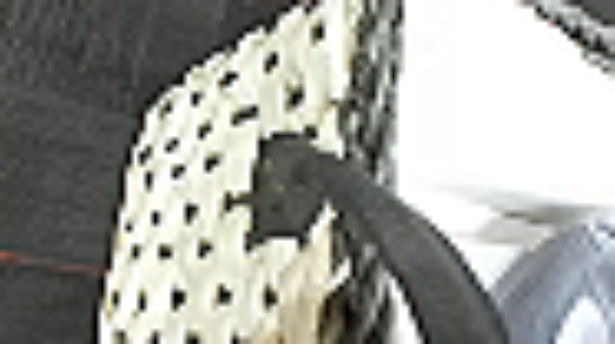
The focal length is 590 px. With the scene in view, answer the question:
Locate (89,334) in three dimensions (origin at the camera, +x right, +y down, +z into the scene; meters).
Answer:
(-0.256, 0.190, 0.705)

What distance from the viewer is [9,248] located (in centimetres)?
66.0

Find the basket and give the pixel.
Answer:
(208, 314)

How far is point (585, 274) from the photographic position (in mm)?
352

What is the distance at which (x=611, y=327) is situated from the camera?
1.170 ft

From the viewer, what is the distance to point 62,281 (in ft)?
2.261

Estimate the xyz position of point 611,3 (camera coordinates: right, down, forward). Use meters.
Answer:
(0.682, -0.378, 1.302)

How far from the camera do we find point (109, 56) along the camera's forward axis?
722 millimetres

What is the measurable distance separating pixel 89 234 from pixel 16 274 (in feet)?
0.285

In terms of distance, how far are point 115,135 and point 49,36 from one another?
0.446 ft

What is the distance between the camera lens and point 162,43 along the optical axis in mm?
757

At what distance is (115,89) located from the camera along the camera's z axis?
0.725 metres

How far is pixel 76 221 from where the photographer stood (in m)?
0.697
